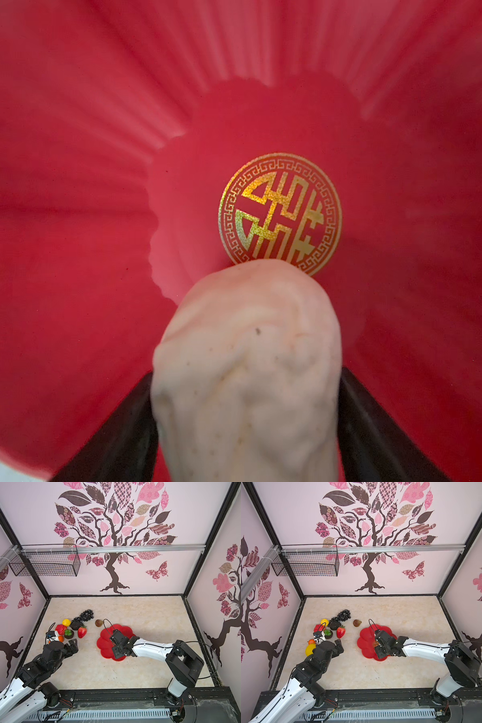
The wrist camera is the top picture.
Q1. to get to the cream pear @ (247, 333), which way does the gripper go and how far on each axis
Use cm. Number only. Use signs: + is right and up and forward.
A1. [-0.1, +3.0, -0.6]

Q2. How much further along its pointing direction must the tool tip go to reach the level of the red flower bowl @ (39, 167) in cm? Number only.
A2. 4.7

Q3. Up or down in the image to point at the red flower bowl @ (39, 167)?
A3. up

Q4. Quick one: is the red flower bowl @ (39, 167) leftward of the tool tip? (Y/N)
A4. Y

